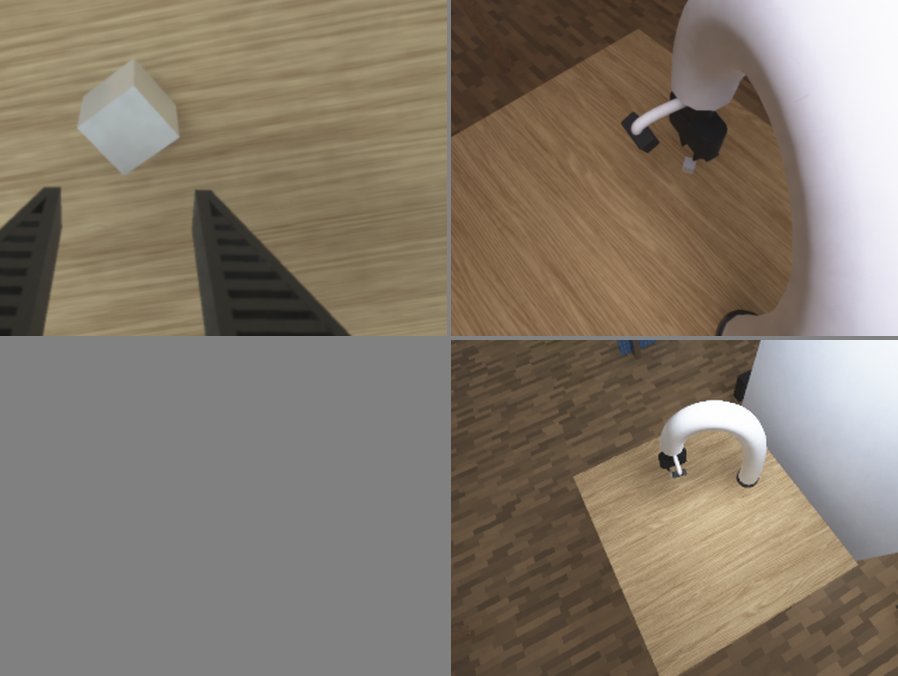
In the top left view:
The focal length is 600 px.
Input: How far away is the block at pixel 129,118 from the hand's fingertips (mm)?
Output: 50
